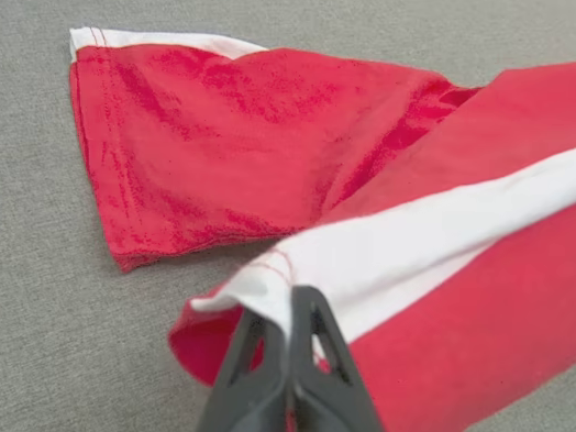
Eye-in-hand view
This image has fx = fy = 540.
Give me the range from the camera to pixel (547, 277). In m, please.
0.175 m
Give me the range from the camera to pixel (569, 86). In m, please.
0.226 m
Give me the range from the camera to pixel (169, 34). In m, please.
0.338 m
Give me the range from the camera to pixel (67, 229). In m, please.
0.249 m
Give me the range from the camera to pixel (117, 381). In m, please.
0.219 m
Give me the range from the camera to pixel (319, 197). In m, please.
0.280 m
